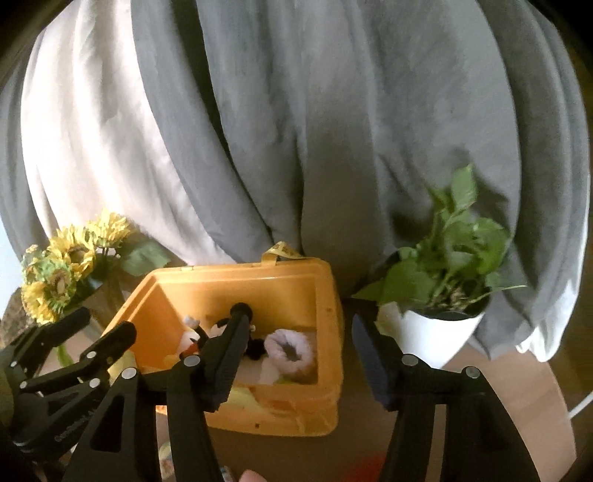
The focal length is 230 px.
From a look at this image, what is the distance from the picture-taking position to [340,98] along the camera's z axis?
0.633 ft

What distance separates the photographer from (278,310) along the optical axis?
1.090ft

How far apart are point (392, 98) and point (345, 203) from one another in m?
0.17

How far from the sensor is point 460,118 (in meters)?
0.18

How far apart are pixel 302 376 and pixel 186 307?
22.5 centimetres

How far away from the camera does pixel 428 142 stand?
0.23 meters

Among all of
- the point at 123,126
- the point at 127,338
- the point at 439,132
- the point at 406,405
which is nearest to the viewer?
the point at 406,405

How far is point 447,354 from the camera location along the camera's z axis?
21.5 cm

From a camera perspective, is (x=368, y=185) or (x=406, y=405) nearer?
(x=406, y=405)

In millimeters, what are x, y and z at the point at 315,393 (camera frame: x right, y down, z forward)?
(11, 105, 150)

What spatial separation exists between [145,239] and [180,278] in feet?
0.39

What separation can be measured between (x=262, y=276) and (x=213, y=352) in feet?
0.75

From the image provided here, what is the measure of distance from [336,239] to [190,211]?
0.28 metres

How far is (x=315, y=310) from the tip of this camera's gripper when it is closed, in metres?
0.20

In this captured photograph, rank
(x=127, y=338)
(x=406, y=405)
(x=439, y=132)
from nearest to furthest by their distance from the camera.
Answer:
(x=406, y=405)
(x=127, y=338)
(x=439, y=132)

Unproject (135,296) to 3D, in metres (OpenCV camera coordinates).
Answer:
(-0.244, 0.061, 0.270)

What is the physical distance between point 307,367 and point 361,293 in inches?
4.79

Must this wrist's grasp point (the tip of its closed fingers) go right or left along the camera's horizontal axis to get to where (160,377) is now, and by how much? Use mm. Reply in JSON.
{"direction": "left", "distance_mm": 55}

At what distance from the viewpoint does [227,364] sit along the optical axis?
8.0 cm

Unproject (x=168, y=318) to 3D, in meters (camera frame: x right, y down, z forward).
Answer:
(-0.225, 0.108, 0.331)

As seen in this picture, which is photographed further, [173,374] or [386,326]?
[386,326]

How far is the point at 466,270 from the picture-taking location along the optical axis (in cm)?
16.4

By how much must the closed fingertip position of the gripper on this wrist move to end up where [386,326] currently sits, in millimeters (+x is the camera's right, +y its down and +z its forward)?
(93, 42, 102)

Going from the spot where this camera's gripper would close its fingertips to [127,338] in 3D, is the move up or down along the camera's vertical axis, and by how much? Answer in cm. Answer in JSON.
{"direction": "down", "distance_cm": 2.0}

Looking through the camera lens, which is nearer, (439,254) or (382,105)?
(439,254)

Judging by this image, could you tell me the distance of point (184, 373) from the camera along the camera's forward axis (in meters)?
0.07

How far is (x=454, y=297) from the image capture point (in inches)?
8.47
